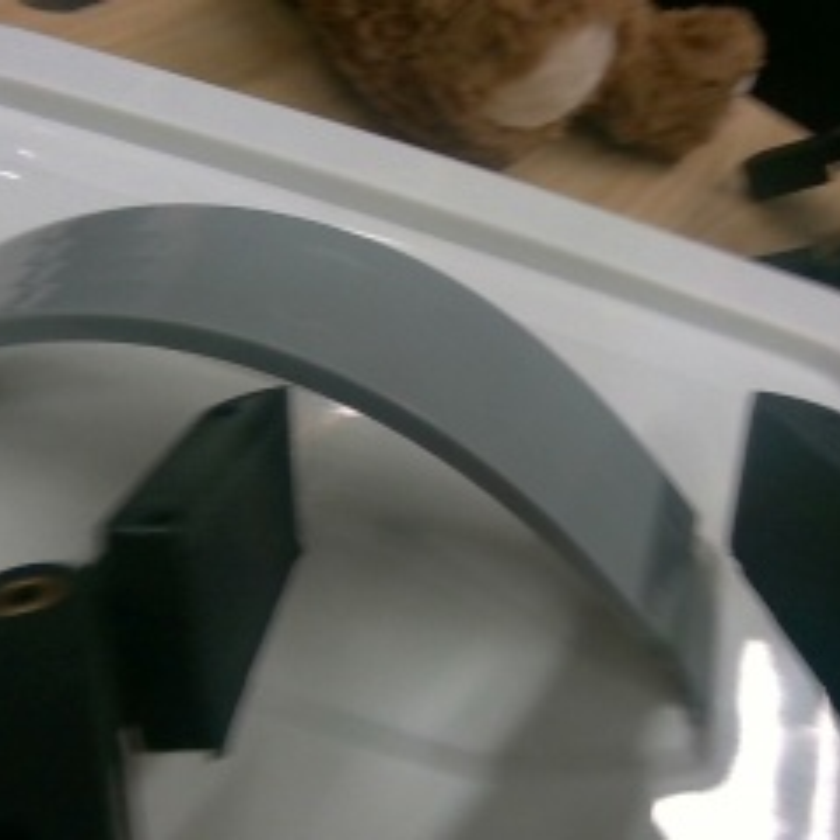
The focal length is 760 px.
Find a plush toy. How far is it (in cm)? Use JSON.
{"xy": [477, 71], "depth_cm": 24.8}
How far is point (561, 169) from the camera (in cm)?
37.1
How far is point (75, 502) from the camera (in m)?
0.108
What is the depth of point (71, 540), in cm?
10.4
